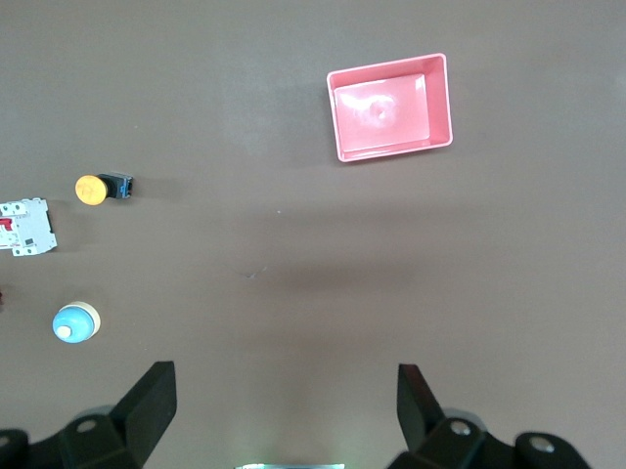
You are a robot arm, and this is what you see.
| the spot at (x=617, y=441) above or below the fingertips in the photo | Below. |
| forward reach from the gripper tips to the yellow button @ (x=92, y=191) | 332 mm. |
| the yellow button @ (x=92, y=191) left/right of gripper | Left. |
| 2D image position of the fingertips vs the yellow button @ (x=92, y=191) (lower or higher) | Lower. |
